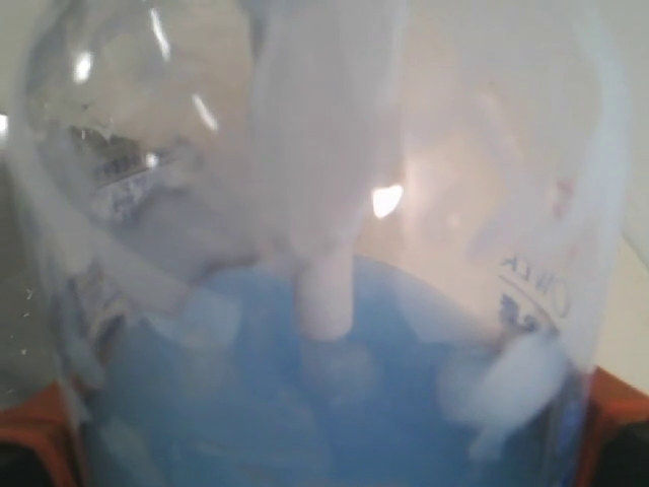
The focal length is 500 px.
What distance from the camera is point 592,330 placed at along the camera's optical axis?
0.308 m

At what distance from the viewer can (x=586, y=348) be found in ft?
0.973

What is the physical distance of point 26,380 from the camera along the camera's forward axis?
0.200 metres

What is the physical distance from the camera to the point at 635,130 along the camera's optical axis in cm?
35.5

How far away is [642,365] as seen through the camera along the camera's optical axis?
0.298 meters

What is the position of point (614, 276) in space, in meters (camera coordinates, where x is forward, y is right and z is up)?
(0.346, 0.199, -0.036)

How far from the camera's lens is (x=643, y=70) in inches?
13.73

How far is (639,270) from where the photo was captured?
358 mm

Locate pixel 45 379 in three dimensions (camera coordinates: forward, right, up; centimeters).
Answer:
(20.2, -11.1, -6.2)

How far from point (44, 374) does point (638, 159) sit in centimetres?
37.9

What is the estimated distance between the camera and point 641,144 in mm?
350

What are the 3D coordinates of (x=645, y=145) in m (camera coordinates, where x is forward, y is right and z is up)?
(0.347, 0.222, 0.054)

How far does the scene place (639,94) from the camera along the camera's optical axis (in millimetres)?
352
